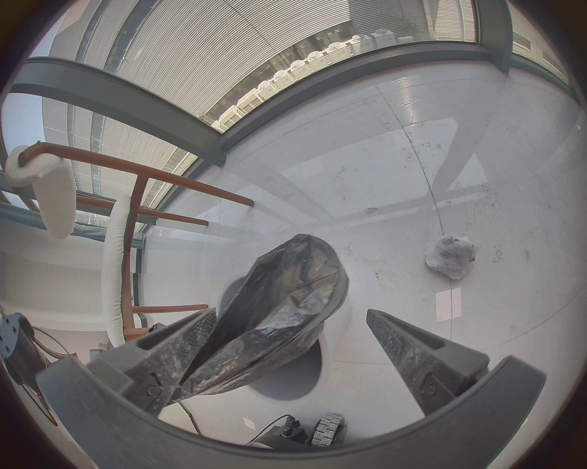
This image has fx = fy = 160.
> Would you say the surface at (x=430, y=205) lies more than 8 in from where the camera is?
yep
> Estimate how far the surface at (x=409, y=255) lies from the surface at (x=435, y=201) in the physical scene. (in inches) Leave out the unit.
5.8
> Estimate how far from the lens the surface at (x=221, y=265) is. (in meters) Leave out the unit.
0.667
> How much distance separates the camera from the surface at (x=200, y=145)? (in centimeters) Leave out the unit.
64.8
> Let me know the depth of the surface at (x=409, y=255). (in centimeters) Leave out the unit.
31.7
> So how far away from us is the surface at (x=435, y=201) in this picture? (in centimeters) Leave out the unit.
29.4
